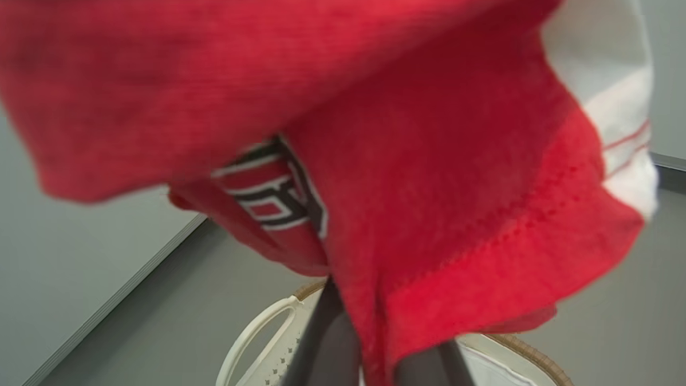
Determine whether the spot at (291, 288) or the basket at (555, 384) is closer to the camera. basket at (555, 384)
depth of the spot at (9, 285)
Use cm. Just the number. 46
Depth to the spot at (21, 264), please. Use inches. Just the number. 18
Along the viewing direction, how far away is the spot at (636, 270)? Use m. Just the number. 0.49
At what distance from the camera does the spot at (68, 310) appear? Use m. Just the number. 0.52
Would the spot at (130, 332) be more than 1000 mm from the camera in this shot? nope
